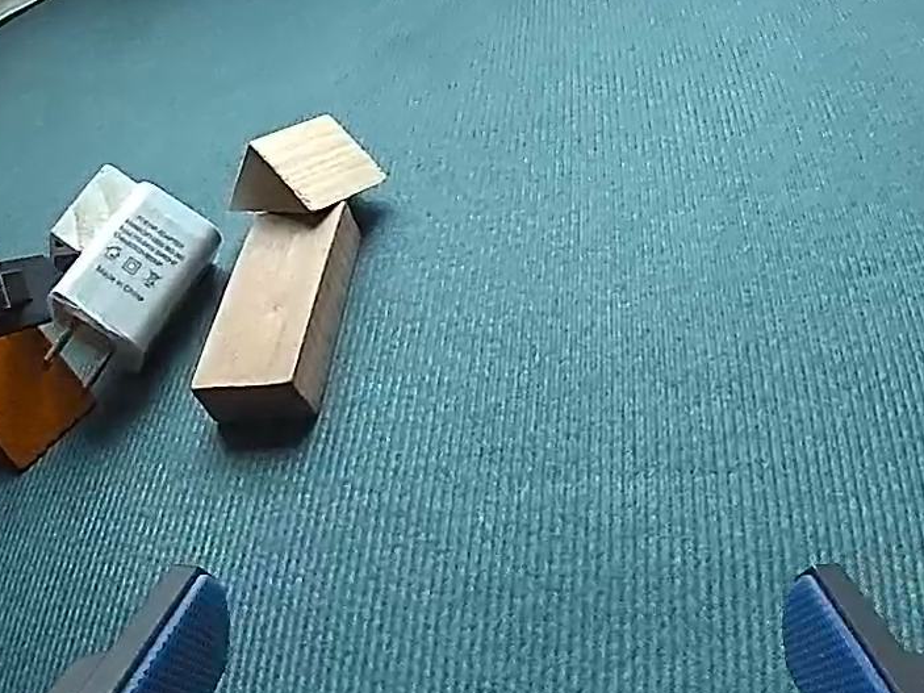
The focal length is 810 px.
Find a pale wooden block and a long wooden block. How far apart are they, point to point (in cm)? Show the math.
Pale wooden block: at (312, 165), depth ≈ 20.7 cm
Long wooden block: at (283, 301), depth ≈ 18.6 cm
Gap across the image ≈ 3.8 cm
Depth gap = 20.7 - 18.6 = 2.1 cm
Total distance = sqrt(gap across the image^2 + depth gap^2) = sqrt(3.8^2 + 2.1^2) = 4.3 cm
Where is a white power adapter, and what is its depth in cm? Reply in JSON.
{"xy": [151, 249], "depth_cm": 19.6}
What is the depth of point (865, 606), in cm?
9.6
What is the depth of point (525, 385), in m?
0.173
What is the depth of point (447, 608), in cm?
14.4
